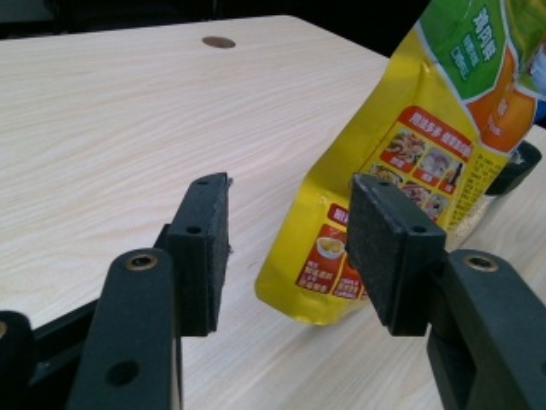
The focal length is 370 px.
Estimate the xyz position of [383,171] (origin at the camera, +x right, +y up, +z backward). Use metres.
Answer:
(0.040, 0.012, -0.136)

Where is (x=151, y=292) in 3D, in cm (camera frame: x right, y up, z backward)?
(-2.1, -1.5, -6.4)

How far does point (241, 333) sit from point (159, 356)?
16.1 centimetres

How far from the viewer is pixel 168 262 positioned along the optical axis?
7.3cm

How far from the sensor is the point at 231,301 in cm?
21.9

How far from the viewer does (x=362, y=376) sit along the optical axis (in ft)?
0.654

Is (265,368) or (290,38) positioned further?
(290,38)

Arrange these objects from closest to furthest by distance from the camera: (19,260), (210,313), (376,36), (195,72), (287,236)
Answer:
(210,313) → (287,236) → (19,260) → (195,72) → (376,36)

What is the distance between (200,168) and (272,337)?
157 mm

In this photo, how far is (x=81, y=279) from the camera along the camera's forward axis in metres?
0.211

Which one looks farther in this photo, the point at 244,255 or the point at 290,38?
the point at 290,38

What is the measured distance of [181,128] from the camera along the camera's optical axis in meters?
0.347

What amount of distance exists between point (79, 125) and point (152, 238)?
15.1 centimetres

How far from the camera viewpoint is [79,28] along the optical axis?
102.8 centimetres

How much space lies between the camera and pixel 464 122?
0.145 metres

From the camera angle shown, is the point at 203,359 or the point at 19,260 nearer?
the point at 203,359

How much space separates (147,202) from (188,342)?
0.113m

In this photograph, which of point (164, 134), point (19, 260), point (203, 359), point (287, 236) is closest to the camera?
point (287, 236)

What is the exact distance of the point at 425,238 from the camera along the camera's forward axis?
7.5cm

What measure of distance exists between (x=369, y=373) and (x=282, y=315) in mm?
56

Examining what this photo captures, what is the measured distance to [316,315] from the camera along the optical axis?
0.157m

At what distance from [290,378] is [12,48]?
0.457 m

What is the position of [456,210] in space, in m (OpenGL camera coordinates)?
(0.080, -0.003, -0.163)
